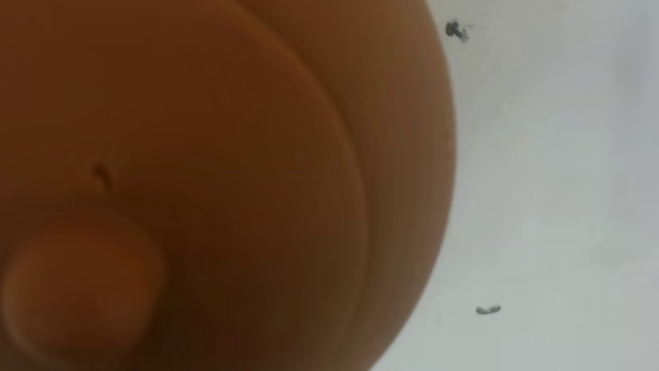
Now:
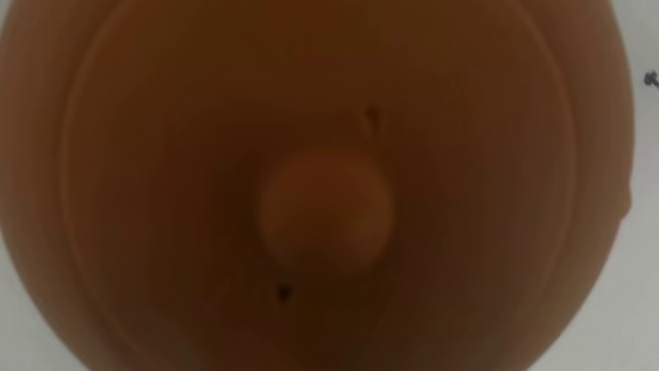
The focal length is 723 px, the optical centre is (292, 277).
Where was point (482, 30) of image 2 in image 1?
out of view
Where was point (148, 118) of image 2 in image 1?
out of view
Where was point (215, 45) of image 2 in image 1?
out of view
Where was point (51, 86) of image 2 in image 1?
out of view
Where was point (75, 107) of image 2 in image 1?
out of view
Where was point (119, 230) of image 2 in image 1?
out of view
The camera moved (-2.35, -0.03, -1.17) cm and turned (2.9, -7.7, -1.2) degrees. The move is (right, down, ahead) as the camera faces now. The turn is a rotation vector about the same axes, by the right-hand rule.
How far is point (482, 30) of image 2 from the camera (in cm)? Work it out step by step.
Same point in image 1: out of view, so can't triangulate
Depth by eye ≈ 12.6 cm
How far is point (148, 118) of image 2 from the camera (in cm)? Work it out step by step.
Same point in image 1: out of view, so can't triangulate
Depth by eye ≈ 12.9 cm
